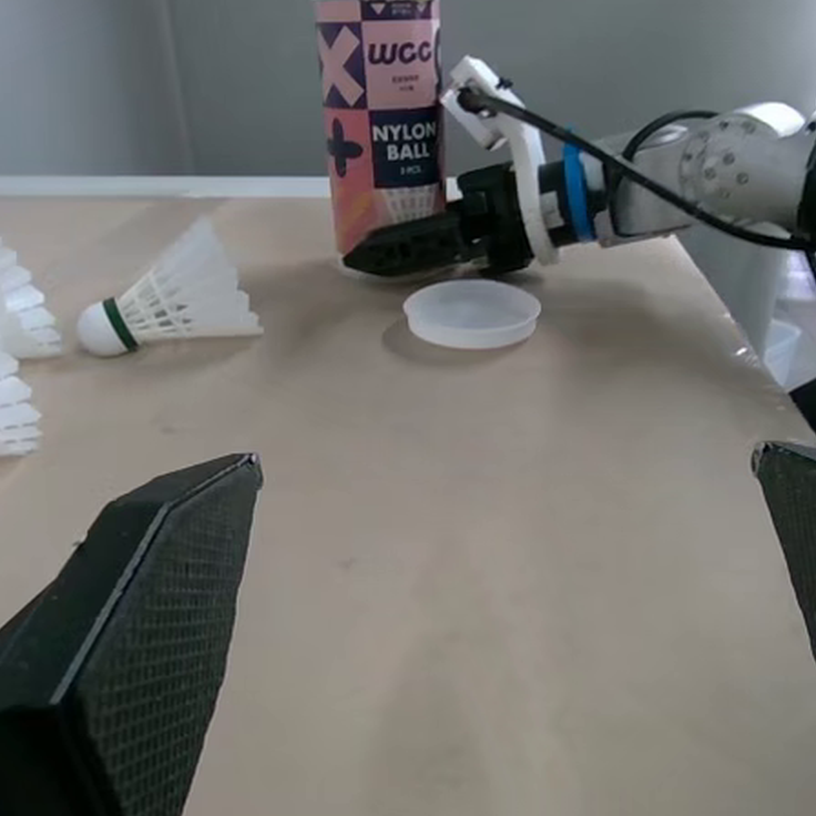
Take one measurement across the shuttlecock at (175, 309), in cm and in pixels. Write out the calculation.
Real size ≈ 7.5 cm
Opposite edges: (97, 355), (237, 273)
Size in pixels = √((237 − 97)² + (355 − 273)²) = 162 px
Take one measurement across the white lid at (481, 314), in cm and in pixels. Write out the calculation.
Real size ≈ 6.8 cm
Opposite edges: (407, 314), (538, 314)
Size in pixels = 538 − 407 = 131 px
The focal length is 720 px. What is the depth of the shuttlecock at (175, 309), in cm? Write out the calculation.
Depth = focal length × real size ÷ size in pixels = 720 × 7.5 ÷ 162 = 33.3 cm
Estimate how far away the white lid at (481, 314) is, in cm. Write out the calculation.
Depth = focal length × real size ÷ size in pixels = 720 × 6.8 ÷ 131 = 37.4 cm
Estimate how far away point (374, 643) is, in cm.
18.5
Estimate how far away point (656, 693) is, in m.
0.171
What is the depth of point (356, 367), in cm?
33.1
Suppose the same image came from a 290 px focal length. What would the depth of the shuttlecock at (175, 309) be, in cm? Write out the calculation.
Depth = focal length × real size ÷ size in pixels = 290 × 7.5 ÷ 162 = 13.4 cm
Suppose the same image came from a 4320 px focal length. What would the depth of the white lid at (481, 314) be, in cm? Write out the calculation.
Depth = focal length × real size ÷ size in pixels = 4320 × 6.8 ÷ 131 = 224.2 cm
